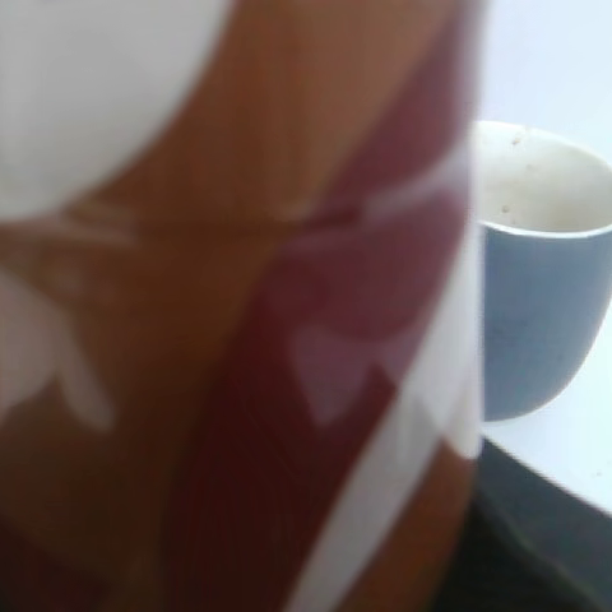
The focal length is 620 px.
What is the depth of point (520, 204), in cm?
23.8
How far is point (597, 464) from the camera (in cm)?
21.5
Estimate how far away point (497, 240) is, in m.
0.179
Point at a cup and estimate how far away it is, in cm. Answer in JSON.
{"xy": [552, 198], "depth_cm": 22.8}
